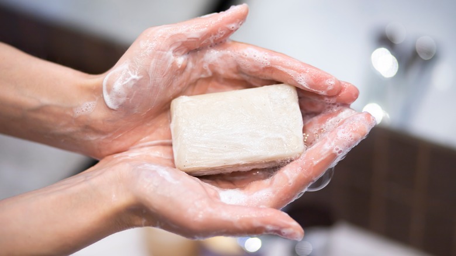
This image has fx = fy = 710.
Input: So how far away from us is the white bar of soap @ (236, 130) in this picture?
A. 25.8 cm
B. 8.5 cm
C. 14.8 cm
D. 44.8 cm
Output: D
Input: From the camera's point of view, is the point at (451, 107) more than 130 cm away?
A. Yes
B. No
Output: B
Input: How far is the point at (343, 142) from the white bar of soap @ (236, 130)?
A. 3.7 cm
B. 2.0 cm
C. 7.0 cm
D. 1.1 cm
Output: C
